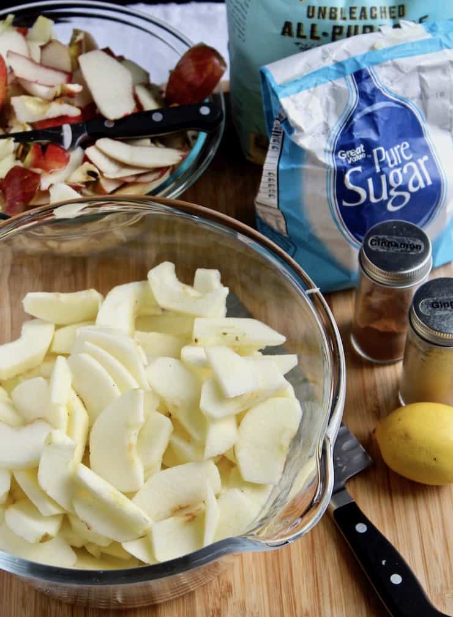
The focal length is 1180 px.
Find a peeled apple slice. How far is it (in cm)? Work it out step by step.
Position in the image: (119, 441)
Endpoints: (116, 486), (125, 392)
Span in the image = sqrt((125 - 116)**2 + (486 - 392)**2) = 94 px
Actual span ~ 5.4 cm
Distance = focal length * actual span / span in the image = 1180 * 5.4 / 94 = 67.8 cm
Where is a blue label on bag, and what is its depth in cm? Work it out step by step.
Position in the image: (382, 161)
Endpoints: (371, 69), (387, 218)
Span in the image = sqrt((387 - 371)**2 + (218 - 69)**2) = 150 px
Actual span ~ 10.3 cm
Distance = focal length * actual span / span in the image = 1180 * 10.3 / 150 = 81.0 cm
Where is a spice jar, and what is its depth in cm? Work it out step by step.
Position in the image: (388, 288)
Endpoints: (372, 361), (401, 221)
Span in the image = sqrt((401 - 372)**2 + (361 - 221)**2) = 143 px
Actual span ~ 9.4 cm
Distance = focal length * actual span / span in the image = 1180 * 9.4 / 143 = 77.6 cm
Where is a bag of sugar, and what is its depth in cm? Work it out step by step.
Position in the image: (359, 145)
Endpoints: (307, 271), (411, 23)
Span in the image = sqrt((411 - 307)**2 + (271 - 23)**2) = 269 px
Actual span ~ 18.5 cm
Distance = focal length * actual span / span in the image = 1180 * 18.5 / 269 = 81.2 cm
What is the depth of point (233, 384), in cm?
69.0
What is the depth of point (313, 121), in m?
0.80
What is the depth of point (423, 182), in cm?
81.4
